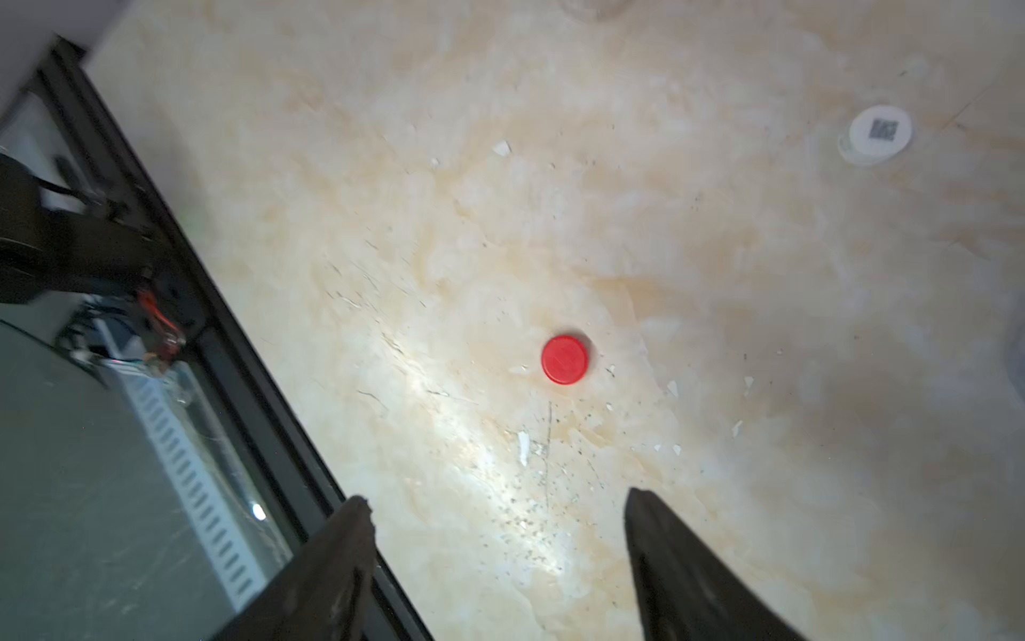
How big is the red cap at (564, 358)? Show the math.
Real size ≈ 3.0 cm
Edge pixels: (564, 335), (564, 384)
Size in pixels = 384 − 335 = 49 px
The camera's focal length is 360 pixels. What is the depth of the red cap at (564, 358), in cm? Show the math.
Distance = focal length × real size / size in pixels = 360 × 3.0 / 49 = 22.0 cm
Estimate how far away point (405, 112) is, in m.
0.296
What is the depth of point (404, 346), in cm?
27.7
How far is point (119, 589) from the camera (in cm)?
32.3
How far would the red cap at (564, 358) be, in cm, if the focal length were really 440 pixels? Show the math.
Distance = focal length × real size / size in pixels = 440 × 3.0 / 49 = 26.9 cm
